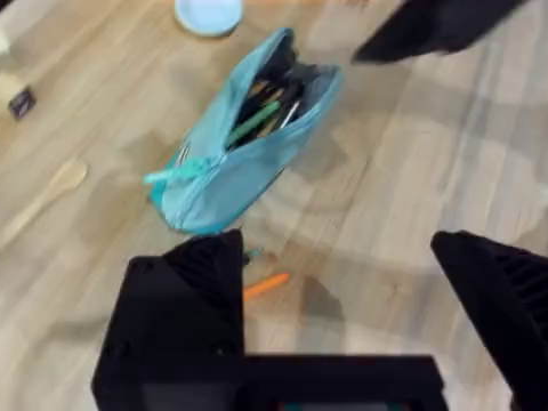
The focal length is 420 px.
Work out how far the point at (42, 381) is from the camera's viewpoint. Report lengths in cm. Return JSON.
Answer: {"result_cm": 33.0}
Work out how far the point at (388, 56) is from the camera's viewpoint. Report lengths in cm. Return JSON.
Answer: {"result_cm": 25.2}
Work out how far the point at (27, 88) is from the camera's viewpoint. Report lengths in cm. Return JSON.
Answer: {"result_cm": 39.7}
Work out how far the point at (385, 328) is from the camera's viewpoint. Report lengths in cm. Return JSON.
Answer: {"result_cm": 41.6}
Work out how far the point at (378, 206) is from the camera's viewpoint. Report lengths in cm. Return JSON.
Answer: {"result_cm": 46.6}
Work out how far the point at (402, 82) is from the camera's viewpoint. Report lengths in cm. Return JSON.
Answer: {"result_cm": 54.2}
